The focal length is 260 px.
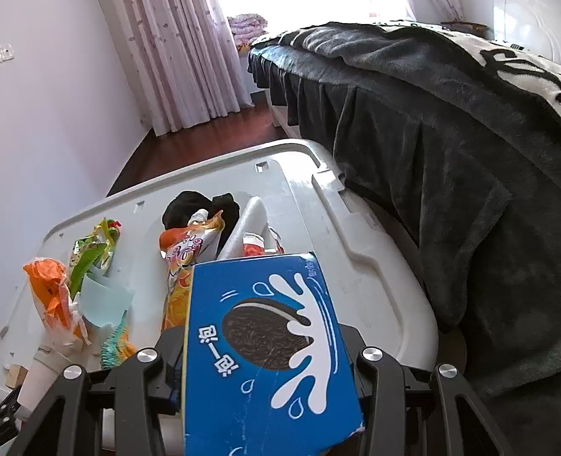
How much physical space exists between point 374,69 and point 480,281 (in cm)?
24.5

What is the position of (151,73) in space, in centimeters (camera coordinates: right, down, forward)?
(-93.1, -117.4, 154.3)

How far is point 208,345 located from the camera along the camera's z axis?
7.2 cm

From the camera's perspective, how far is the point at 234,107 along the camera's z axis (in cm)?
188.5

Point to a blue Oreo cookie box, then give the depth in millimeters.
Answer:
[263, 368], 67 millimeters

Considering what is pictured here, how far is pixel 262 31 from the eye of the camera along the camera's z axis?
170.9 centimetres

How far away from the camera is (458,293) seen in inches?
7.02

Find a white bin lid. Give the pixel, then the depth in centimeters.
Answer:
[366,270], 23.9 centimeters

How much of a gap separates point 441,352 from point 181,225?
30.8cm

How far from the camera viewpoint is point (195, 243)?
22.6cm

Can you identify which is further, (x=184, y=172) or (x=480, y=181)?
(x=184, y=172)

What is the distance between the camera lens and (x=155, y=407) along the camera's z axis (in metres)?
0.055

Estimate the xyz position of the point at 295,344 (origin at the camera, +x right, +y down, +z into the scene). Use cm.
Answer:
(0.5, 3.5, 7.4)

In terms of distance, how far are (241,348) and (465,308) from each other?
0.668 feet

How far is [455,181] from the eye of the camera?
0.167 m

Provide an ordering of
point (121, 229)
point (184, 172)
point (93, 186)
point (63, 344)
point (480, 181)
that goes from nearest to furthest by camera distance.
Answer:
point (480, 181)
point (63, 344)
point (121, 229)
point (184, 172)
point (93, 186)

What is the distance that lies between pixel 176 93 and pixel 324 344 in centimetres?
205.9

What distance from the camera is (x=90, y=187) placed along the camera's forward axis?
1014 mm

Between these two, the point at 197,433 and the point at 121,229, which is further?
the point at 121,229

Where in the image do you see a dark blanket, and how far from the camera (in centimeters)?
(473, 159), 14.8 centimeters
